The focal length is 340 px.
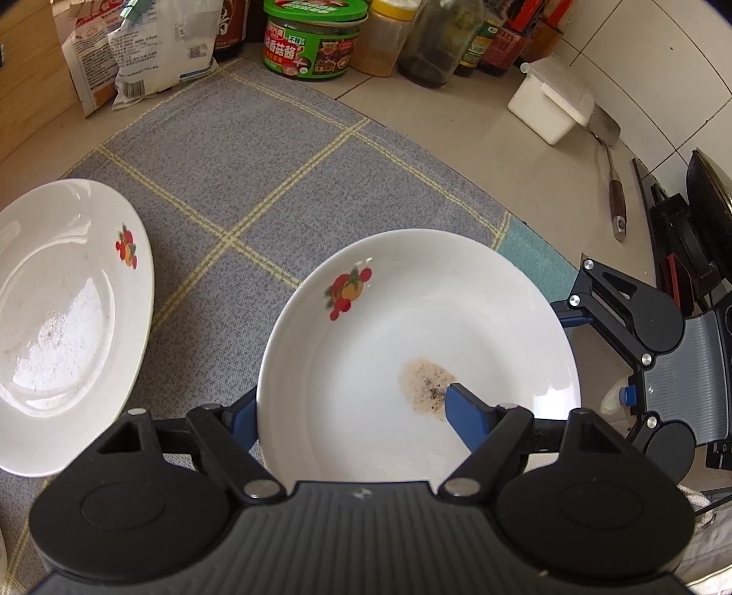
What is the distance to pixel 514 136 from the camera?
0.36m

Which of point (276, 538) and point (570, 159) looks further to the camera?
point (570, 159)

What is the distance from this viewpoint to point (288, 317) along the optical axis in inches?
5.32

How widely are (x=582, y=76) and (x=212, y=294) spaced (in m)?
0.84

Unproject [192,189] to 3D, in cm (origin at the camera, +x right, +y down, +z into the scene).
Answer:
(-11.9, -8.2, 20.8)

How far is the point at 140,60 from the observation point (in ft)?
0.61

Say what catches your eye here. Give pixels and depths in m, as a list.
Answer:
- plate [411, 330]: 0.173 m
- white box [549, 105]: 0.336 m
- grey checked mat [274, 160]: 0.236 m
- bag [155, 51]: 0.191 m
- green-lidded jar [315, 41]: 0.243 m
- spatula [615, 183]: 0.383 m

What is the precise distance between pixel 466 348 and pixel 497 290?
0.122ft

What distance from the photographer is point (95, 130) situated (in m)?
0.20

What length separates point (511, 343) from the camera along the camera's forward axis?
0.18 metres

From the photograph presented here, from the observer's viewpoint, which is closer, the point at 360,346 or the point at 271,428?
the point at 271,428

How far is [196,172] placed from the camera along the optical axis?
8.42 inches

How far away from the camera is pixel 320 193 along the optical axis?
0.771 feet

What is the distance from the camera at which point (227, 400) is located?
16.9 cm

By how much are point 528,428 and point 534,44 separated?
703 millimetres

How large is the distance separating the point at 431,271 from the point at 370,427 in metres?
0.09

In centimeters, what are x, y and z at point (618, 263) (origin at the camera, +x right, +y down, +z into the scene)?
(32.1, -5.5, 33.5)

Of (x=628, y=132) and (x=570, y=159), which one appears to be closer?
(x=570, y=159)
